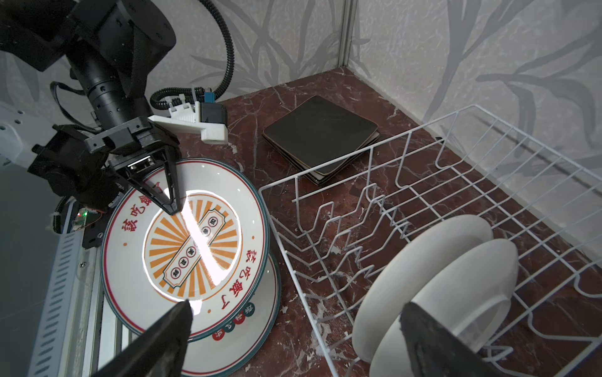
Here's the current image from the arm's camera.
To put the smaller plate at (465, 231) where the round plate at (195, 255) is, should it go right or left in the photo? left
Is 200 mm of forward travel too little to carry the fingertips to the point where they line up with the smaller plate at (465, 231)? no
